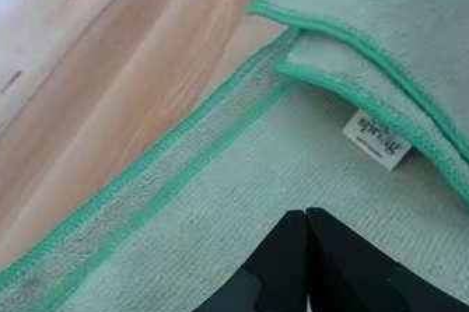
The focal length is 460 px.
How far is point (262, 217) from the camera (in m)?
0.165
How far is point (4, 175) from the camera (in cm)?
18.4
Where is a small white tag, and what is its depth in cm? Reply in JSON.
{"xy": [382, 144], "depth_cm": 17.6}
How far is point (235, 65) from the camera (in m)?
0.215
